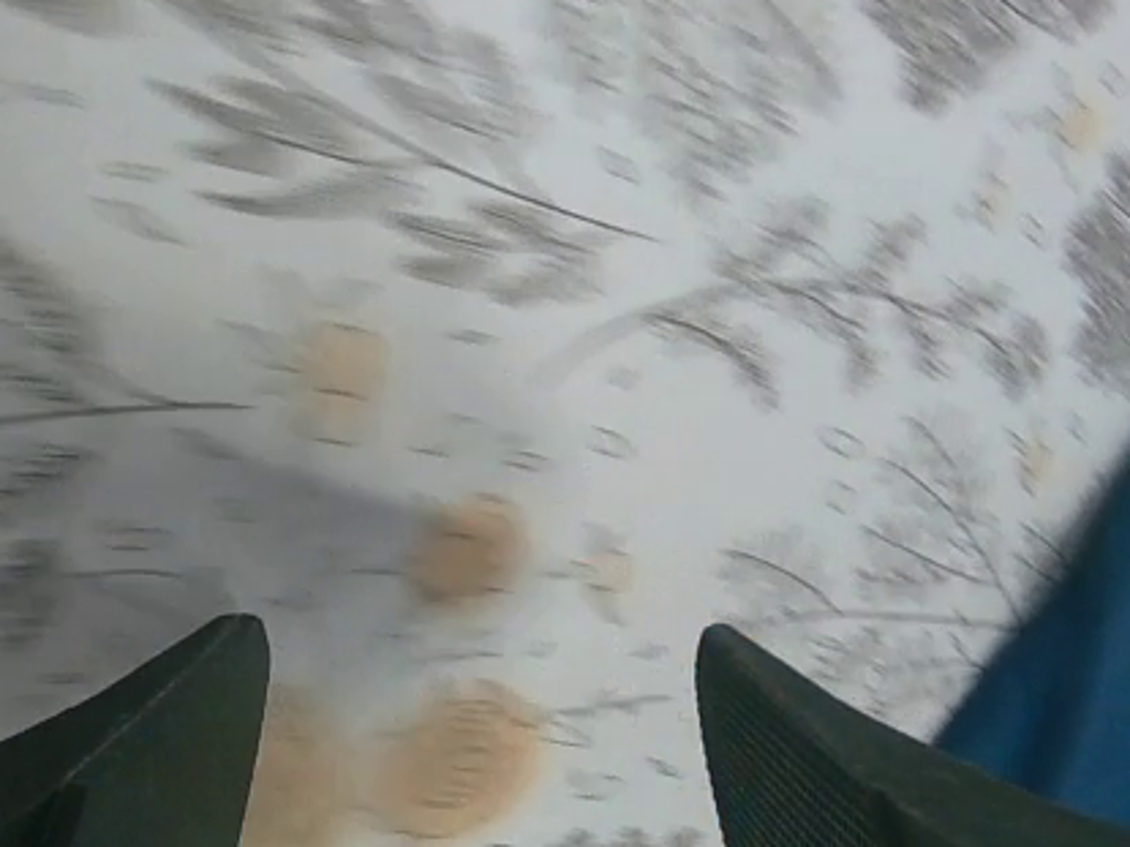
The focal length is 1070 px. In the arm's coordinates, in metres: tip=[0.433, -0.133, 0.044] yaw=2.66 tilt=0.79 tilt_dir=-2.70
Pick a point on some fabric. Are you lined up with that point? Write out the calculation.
Fabric: at (499, 270)
Spot straight below the gripper: (397, 593)
Offset right in the image ≈ 0.017 m
Offset up in the image ≈ 0.050 m
Image right, in the arm's axes = (cos(yaw), sin(yaw)) = (cos(2.66), sin(2.66)) = (-0.886, 0.463)
Image up, in the arm's axes = (-sin(yaw), cos(yaw)) = (-0.463, -0.886)
Move = offset right × image right + offset up × image up = 0.017 × (-0.886, 0.463) + 0.050 × (-0.463, -0.886) = (-0.038, -0.036) m
Goal = tip + move = (0.433, -0.133) + (-0.038, -0.036) = (0.395, -0.169) m
Length of the move = √((-0.038)² + (-0.036)²) = 0.052 m
Lined up (within 0.02 m)? 0.052 ≥ 0.02, so no
